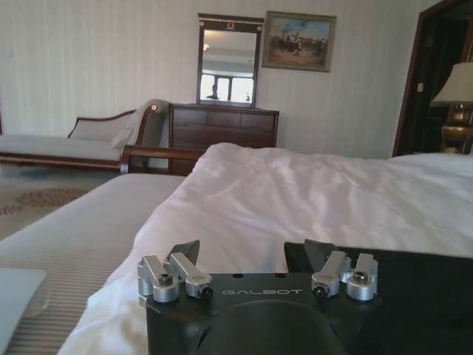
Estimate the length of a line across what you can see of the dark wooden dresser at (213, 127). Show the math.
True span ~ 114.2 cm
Opposite edges: (169, 125), (276, 131)
Span in the image = sqrt((276 - 169)**2 + (131 - 125)**2) = 107 px
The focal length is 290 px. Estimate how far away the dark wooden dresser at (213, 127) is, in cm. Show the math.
Depth = focal length * true span / span in the image = 290 * 114.2 / 107 = 309.5 cm
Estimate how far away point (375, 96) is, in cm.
355.6
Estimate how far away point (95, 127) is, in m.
3.424
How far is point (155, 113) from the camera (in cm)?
290.8
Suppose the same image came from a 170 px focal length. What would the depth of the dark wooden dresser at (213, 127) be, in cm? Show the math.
Depth = focal length * true span / span in the image = 170 * 114.2 / 107 = 181.4 cm
